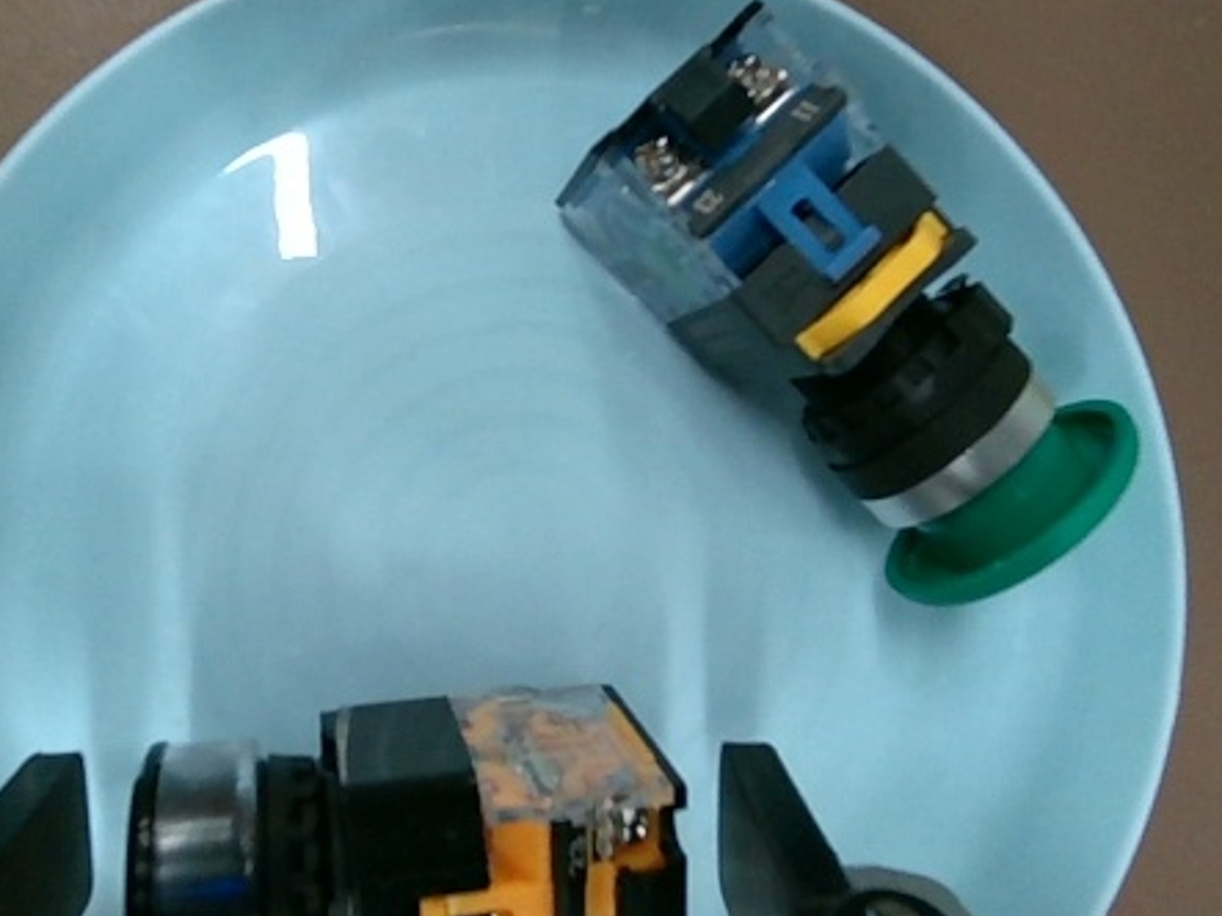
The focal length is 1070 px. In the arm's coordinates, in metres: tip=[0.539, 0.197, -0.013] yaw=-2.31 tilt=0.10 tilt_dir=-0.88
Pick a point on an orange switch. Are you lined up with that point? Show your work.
Orange switch: pixel (470, 856)
Where the gripper would land: (410, 772)
Offset right in the picture ≈ 0.009 m
Offset up in the picture ≈ 0.004 m
Picture right, in the arm's axes = (cos(yaw), sin(yaw)) = (cos(-2.31), sin(-2.31)) = (-0.674, -0.739)
Picture up, in the arm's axes = (-sin(yaw), cos(yaw)) = (0.739, -0.674)
Move = offset right × picture right + offset up × picture up = 0.009 × (-0.674, -0.739) + 0.004 × (0.739, -0.674) = (-0.003, -0.009) m
Goal = tip + move = (0.539, 0.197) + (-0.003, -0.009) = (0.536, 0.188) m
Length of the move = √((-0.003)² + (-0.009)²) = 0.009 m
Lined up (within 0.02 m)? 0.009 < 0.02, so yes
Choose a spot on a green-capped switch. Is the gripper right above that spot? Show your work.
Green-capped switch: pixel (828, 329)
Where the gripper would land: (410, 772)
Offset right in the picture ≈ 0.053 m
Offset up in the picture ≈ 0.066 m
Picture right, in the arm's axes = (cos(yaw), sin(yaw)) = (cos(-2.31), sin(-2.31)) = (-0.674, -0.739)
Picture up, in the arm's axes = (-sin(yaw), cos(yaw)) = (0.739, -0.674)
Move = offset right × picture right + offset up × picture up = 0.053 × (-0.674, -0.739) + 0.066 × (0.739, -0.674) = (0.013, -0.084) m
Goal = tip + move = (0.539, 0.197) + (0.013, -0.084) = (0.552, 0.113) m
Length of the move = √(0.013² + (-0.084)²) = 0.085 m
Lined up (within 0.02 m)? 0.085 ≥ 0.02, so no
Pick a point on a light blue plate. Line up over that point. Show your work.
Light blue plate: pixel (279, 470)
Where the gripper would land: (410, 772)
Offset right in the picture ≈ -0.019 m
Offset up in the picture ≈ 0.048 m
Picture right, in the arm's axes = (cos(yaw), sin(yaw)) = (cos(-2.31), sin(-2.31)) = (-0.674, -0.739)
Picture up, in the arm's axes = (-sin(yaw), cos(yaw)) = (0.739, -0.674)
Move = offset right × picture right + offset up × picture up = -0.019 × (-0.674, -0.739) + 0.048 × (0.739, -0.674) = (0.048, -0.018) m
Goal = tip + move = (0.539, 0.197) + (0.048, -0.018) = (0.587, 0.179) m
Length of the move = √(0.048² + (-0.018)²) = 0.051 m
Lined up already (within 0.02 m)? 0.051 ≥ 0.02, so no
